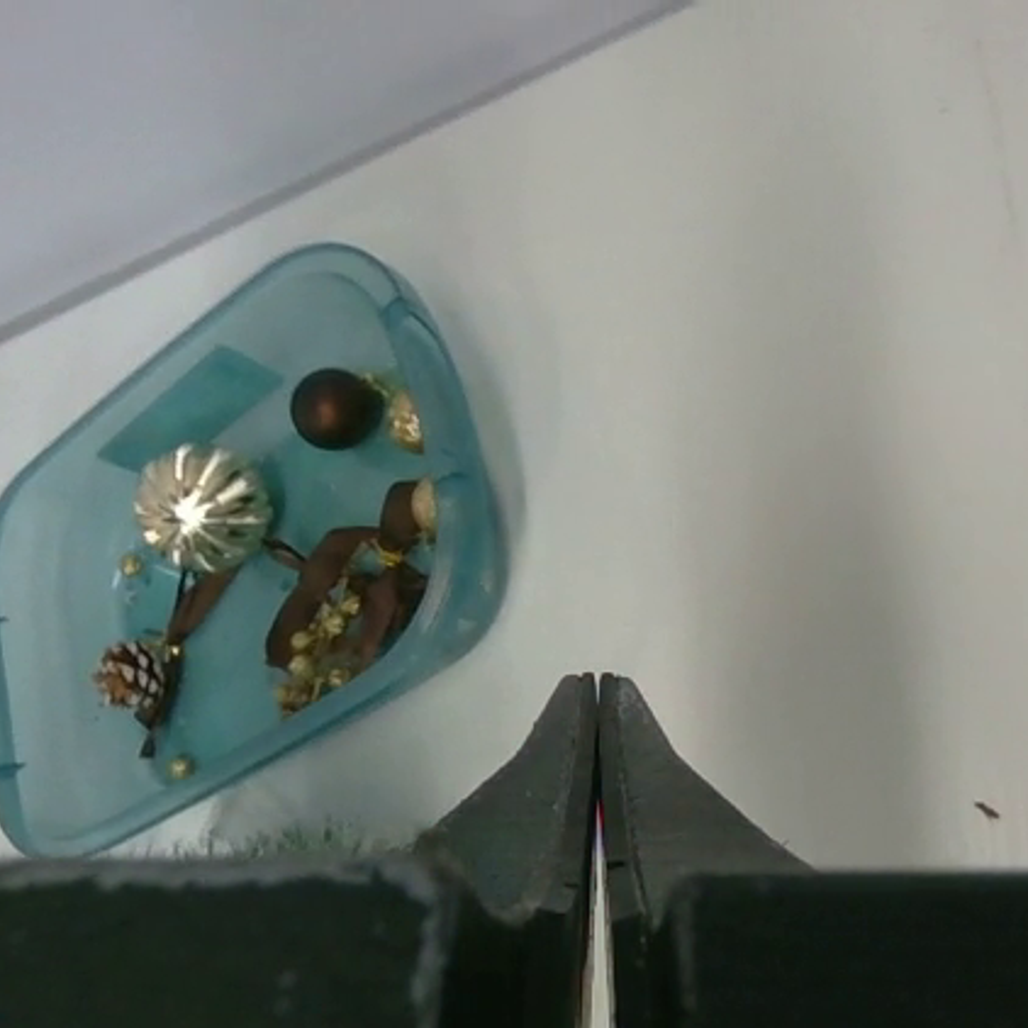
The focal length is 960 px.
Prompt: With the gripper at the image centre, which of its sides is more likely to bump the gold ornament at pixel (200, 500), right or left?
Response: left

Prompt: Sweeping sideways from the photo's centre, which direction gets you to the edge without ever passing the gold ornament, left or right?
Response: right

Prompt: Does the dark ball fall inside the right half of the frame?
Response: no

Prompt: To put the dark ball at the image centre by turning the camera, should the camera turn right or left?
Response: left

